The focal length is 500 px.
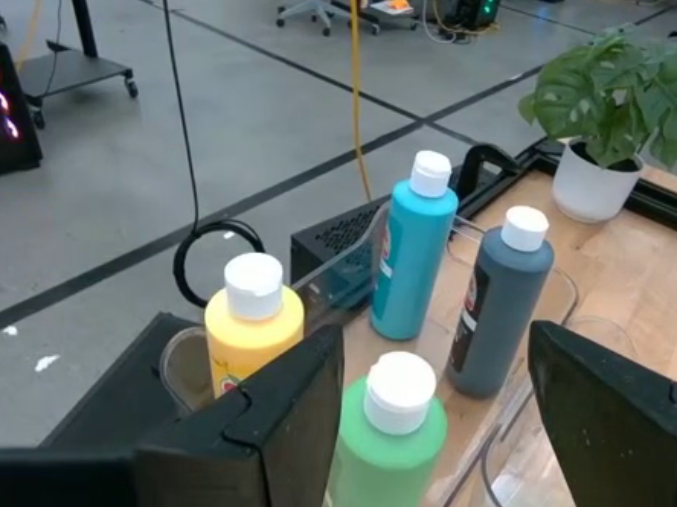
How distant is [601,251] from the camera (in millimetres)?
568

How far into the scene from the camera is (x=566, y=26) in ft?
15.522

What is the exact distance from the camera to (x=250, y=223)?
1976mm

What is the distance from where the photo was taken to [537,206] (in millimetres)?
633

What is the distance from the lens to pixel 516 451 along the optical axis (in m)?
0.361

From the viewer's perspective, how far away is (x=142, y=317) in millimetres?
1568

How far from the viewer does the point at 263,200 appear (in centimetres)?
210.6

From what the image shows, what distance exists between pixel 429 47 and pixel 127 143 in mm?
2613

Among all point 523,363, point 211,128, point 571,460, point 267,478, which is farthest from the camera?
point 211,128

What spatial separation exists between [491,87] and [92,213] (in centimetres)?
267.2

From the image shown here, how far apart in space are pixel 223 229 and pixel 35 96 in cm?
147.5

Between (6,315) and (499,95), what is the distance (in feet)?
9.852

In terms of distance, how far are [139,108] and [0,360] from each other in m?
1.625

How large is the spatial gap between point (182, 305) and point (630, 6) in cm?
524.8

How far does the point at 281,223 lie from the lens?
1992 millimetres

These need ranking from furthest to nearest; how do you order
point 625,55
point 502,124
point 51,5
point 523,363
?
point 51,5 → point 502,124 → point 625,55 → point 523,363

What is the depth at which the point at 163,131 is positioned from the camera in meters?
2.482

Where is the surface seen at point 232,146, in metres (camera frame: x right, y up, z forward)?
(-0.505, 0.516, 2.440)

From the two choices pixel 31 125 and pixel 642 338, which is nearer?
pixel 642 338

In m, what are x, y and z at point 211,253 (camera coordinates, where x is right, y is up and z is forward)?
(-0.431, 0.000, 1.739)

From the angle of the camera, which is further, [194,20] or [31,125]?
[194,20]

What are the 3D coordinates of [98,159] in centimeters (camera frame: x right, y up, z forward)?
(-104.0, 41.3, 224.9)

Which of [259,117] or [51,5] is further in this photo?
[51,5]
